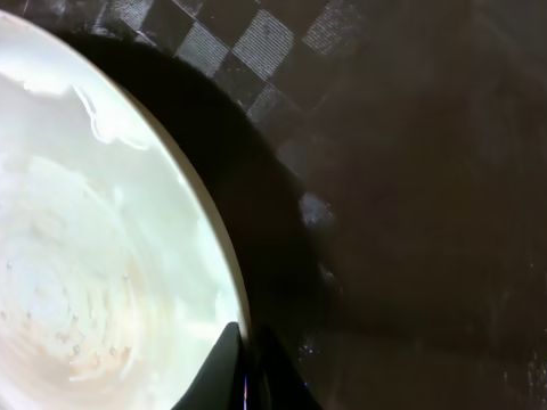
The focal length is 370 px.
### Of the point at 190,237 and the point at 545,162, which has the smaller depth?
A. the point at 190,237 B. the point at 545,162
B. the point at 545,162

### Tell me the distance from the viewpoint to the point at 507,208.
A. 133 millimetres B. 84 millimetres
B. 84 millimetres

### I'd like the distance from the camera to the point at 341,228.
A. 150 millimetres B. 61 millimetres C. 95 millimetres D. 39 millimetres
C. 95 millimetres

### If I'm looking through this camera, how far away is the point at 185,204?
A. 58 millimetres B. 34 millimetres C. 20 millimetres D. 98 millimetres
D. 98 millimetres

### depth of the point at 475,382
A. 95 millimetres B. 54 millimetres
A. 95 millimetres

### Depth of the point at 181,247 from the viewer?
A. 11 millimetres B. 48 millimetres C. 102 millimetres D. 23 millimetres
C. 102 millimetres

